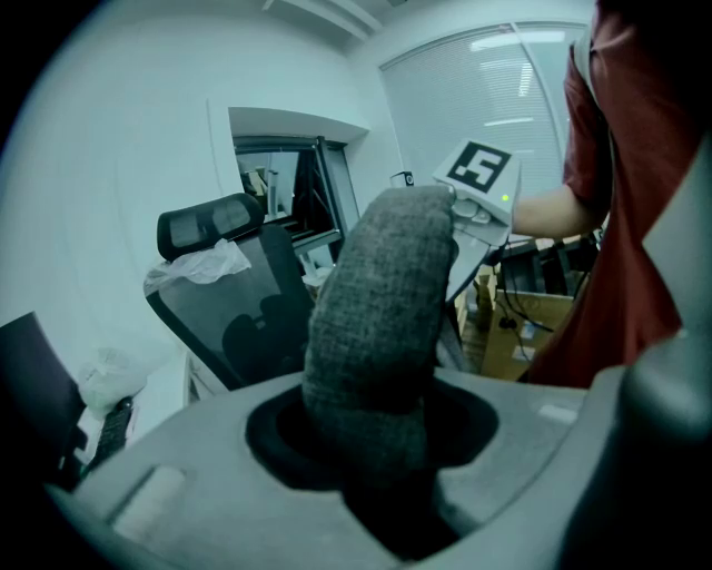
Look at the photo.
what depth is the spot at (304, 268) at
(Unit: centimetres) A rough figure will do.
About 218 cm.
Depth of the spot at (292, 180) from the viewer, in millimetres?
About 1453 mm.
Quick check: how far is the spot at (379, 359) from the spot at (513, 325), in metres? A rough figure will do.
About 0.96 m.
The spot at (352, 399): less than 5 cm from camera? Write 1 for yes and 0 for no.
0
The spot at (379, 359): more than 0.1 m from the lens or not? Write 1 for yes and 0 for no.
0
